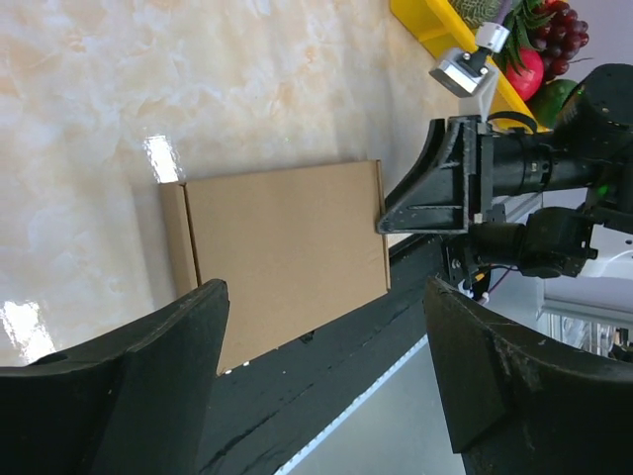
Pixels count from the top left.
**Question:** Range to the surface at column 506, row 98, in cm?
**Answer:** I'd say 50.5 cm.

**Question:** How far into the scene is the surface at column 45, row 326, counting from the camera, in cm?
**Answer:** Looks like 21.8 cm.

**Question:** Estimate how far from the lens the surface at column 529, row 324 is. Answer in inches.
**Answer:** Approximately 32.0 in.

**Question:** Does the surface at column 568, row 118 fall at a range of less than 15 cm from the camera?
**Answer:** Nope.

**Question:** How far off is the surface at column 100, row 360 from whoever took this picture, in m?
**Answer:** Around 0.072 m.

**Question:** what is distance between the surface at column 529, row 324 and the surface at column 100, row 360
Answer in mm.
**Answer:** Somewhere around 899 mm.

